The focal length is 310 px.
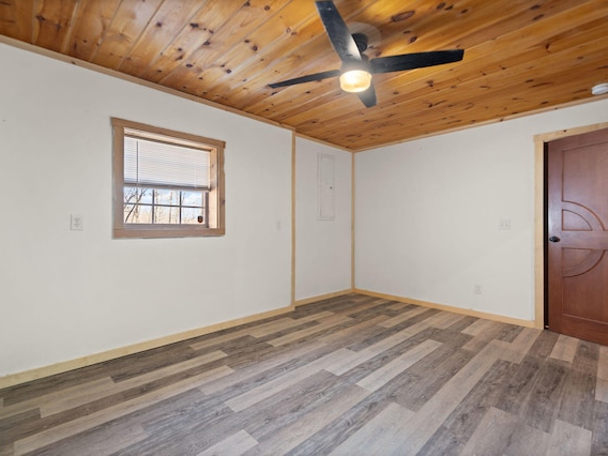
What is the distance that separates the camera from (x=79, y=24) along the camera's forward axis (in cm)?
215

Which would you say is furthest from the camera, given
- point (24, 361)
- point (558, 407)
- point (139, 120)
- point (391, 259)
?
point (391, 259)

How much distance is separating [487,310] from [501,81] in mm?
2625

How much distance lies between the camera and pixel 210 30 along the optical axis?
216 centimetres

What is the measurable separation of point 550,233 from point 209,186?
3.79 metres

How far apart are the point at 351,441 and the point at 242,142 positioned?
3.11 m

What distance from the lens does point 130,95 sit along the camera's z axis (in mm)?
2881

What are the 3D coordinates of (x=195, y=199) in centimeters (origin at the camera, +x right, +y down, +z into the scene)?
(-118, -31, 348)

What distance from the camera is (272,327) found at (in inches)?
140

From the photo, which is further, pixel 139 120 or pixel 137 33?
pixel 139 120

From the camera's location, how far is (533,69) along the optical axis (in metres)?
2.54

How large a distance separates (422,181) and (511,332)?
87.1 inches

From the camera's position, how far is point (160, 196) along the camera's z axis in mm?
3233

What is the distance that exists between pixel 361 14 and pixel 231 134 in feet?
6.80

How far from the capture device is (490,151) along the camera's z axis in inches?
151

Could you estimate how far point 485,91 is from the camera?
9.80ft

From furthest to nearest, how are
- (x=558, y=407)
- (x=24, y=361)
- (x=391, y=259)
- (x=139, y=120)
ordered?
(x=391, y=259)
(x=139, y=120)
(x=24, y=361)
(x=558, y=407)

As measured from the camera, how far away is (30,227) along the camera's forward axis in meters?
2.41

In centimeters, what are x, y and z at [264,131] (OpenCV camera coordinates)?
(-48, -121, 395)

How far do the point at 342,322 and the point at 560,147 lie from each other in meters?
3.04

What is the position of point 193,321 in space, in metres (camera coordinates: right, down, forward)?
(-1.14, 0.97, 3.29)

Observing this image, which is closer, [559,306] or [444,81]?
[444,81]

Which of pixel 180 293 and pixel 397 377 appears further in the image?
pixel 180 293
